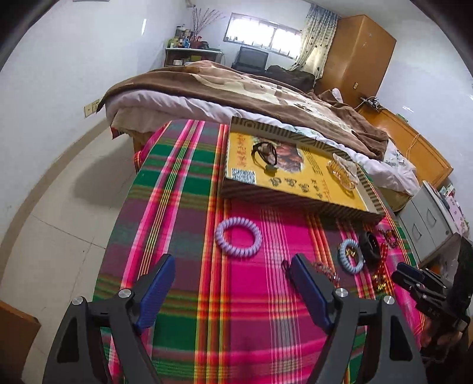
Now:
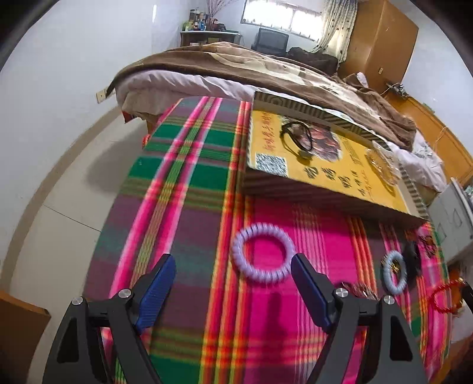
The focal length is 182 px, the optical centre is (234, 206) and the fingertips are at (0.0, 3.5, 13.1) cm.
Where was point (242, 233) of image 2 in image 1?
[222, 224]
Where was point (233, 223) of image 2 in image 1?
[215, 217]
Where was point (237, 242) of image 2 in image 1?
[219, 229]
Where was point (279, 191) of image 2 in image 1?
[250, 195]
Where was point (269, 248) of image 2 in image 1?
[242, 233]
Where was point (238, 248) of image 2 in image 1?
[219, 233]
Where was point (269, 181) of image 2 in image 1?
[242, 188]
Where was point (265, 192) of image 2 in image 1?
[239, 196]
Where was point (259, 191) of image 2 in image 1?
[234, 195]
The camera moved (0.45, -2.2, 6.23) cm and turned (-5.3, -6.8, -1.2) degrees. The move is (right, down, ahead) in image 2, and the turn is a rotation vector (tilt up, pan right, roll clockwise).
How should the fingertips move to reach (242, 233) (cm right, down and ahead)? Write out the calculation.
Match in image 1: (222, 224)
Lens distortion: small
With the camera's turn undone = (222, 224) rotated by (5.3, 6.8, 1.2) degrees = (243, 207)
Disparity in y = 207 - 233 = -26 px
Pixels from centre = 207 - 206 = 1 px
Depth = (focal length * move down - pixels from centre * move ahead) / disparity = (182 * (-2.2) - 1 * 6.23) / (-26) = (-400.4 - 6.23) / (-26) = -406.63 / (-26) = 15.6 cm
Right of the camera = (x - centre x) * depth / focal length = (242 - 234) * 15.6 / 182 = 0.7 cm
Down from the camera = (y - centre y) * depth / focal length = (233 - 206) * 15.6 / 182 = 2.3 cm
Offset = (right, down, depth) - fingertips = (0.7, 2.3, 15.6) - (0.0, 3.5, 13.1) = (0.7, -1.2, 2.5) cm
Is that point where the fingertips would close? no
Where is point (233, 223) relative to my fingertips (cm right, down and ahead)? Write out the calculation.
Match in image 1: (215, 217)
Lens distortion: small
With the camera's turn undone = (215, 217) rotated by (5.3, 6.8, 1.2) degrees = (237, 200)
Disparity in y = 200 - 223 = -23 px
Pixels from centre = 200 - 206 = -6 px
Depth = (focal length * move down - pixels from centre * move ahead) / disparity = (182 * (-2.2) - (-6) * 6.23) / (-23) = (-400.4 - (-37.38)) / (-23) = -363.02 / (-23) = 15.8 cm
Right of the camera = (x - centre x) * depth / focal length = (233 - 234) * 15.8 / 182 = -0.1 cm
Down from the camera = (y - centre y) * depth / focal length = (223 - 206) * 15.8 / 182 = 1.5 cm
Offset = (right, down, depth) - fingertips = (-0.1, 1.5, 15.8) - (0.0, 3.5, 13.1) = (-0.1, -2.0, 2.7) cm
Is that point where the fingertips would close? no
